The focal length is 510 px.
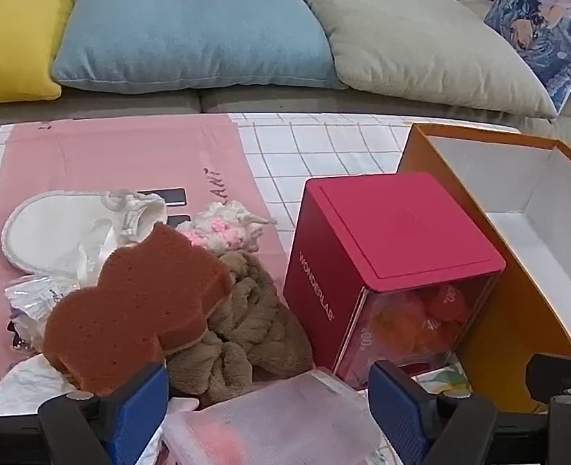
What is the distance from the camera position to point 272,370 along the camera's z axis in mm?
361

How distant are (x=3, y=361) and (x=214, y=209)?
0.216m

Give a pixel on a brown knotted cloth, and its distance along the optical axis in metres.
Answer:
(245, 335), 0.346 metres

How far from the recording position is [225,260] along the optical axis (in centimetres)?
37.2

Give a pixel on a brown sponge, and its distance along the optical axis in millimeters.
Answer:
(135, 307), 294 millimeters

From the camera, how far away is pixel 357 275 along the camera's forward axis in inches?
12.38

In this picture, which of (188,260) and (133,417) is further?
(188,260)

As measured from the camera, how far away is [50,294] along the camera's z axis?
321mm

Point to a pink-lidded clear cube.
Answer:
[393, 273]

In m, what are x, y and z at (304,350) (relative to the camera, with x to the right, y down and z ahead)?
(0.014, 0.088, 0.378)

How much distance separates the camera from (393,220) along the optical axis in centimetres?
35.7

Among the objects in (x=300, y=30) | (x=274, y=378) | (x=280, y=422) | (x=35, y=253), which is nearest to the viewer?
(x=280, y=422)

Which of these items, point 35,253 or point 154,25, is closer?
point 35,253

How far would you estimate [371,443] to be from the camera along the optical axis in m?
0.329

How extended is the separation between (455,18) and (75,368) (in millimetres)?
910

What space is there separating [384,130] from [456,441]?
0.661 meters

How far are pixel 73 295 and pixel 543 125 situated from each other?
93.9 cm

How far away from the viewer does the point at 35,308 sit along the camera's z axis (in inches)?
12.31

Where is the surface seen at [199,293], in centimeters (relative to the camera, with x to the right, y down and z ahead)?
(-5.1, 3.7, 30.3)

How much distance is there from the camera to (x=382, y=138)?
690 millimetres
